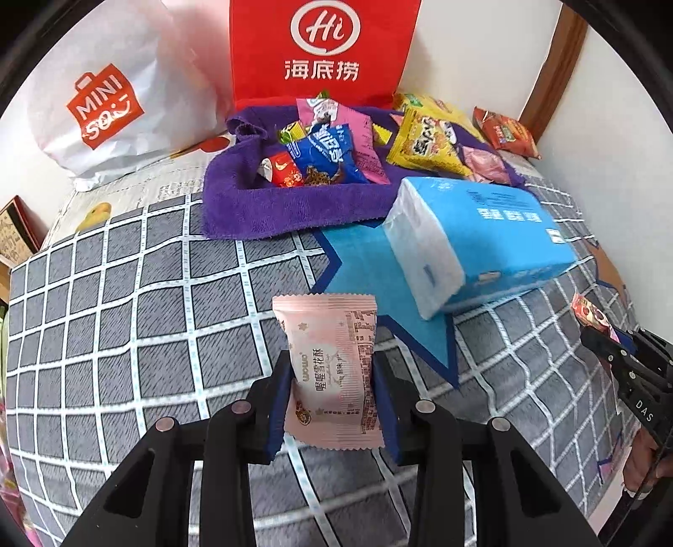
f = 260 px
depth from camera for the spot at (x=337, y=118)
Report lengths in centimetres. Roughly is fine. 18 centimetres
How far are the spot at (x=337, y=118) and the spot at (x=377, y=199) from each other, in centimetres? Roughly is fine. 8 centimetres
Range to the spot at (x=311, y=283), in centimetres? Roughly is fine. 17 centimetres
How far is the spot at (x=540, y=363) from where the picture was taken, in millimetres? 154 millimetres
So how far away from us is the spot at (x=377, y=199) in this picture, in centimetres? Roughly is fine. 18 centimetres
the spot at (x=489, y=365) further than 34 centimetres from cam Nope
